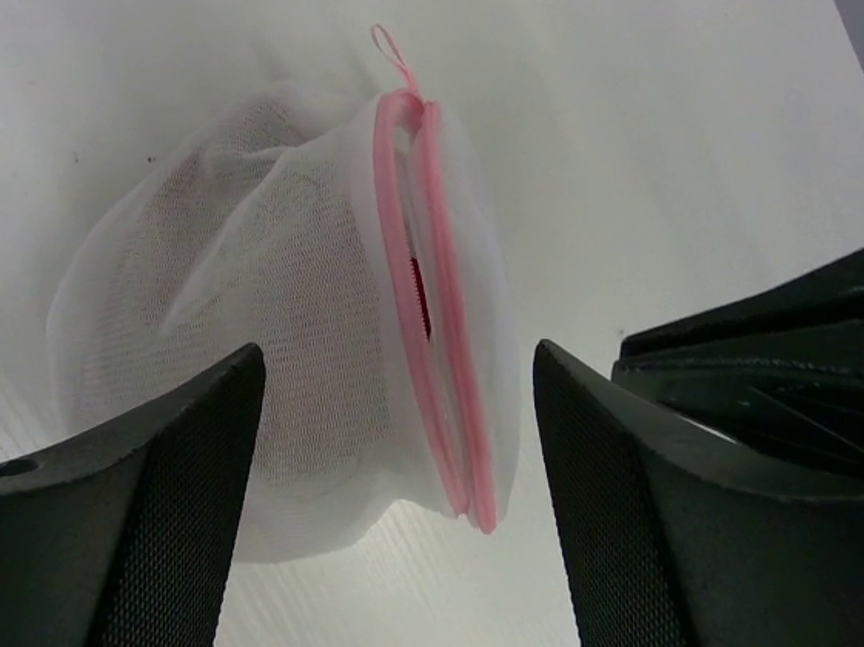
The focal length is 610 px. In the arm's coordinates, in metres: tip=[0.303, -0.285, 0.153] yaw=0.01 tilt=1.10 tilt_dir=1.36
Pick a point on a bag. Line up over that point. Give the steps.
Bag: at (318, 230)
Where the gripper would land: (369, 358)
Error right in the image ≈ -0.013 m
Error up in the image ≈ 0.037 m
Image right, in the arm's axes = (cos(yaw), sin(yaw)) = (cos(0.01), sin(0.01)) = (1.000, 0.010)
Image up, in the arm's axes = (-sin(yaw), cos(yaw)) = (-0.010, 1.000)
Move = error right × image right + error up × image up = -0.013 × (1.000, 0.010) + 0.037 × (-0.010, 1.000) = (-0.013, 0.037) m
New position = tip + move = (0.303, -0.285) + (-0.013, 0.037) = (0.290, -0.248) m
Distance to move = √((-0.013)² + 0.037²) = 0.039 m
Lined up already (within 0.02 m)? 0.039 ≥ 0.02, so no
